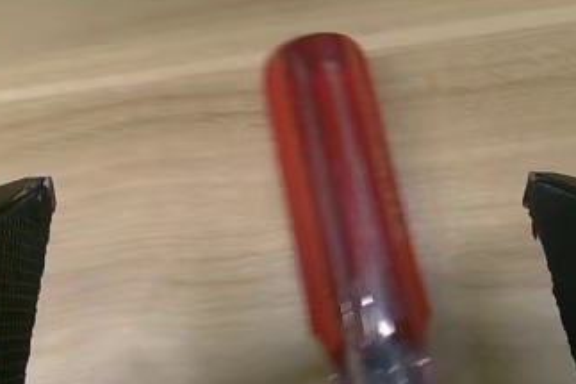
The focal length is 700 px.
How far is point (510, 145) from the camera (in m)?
0.15
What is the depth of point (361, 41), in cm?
16.5
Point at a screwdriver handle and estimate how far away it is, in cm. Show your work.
Pixel: (355, 240)
Edge pixels: (299, 267), (409, 242)
Size in the image = sqrt((409 - 299)^2 + (267 - 242)^2) = 113 px
True size: about 2.3 cm
Distance = focal length * true size / size in the image = 700 * 2.3 / 113 = 14.2 cm
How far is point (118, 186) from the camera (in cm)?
16.4
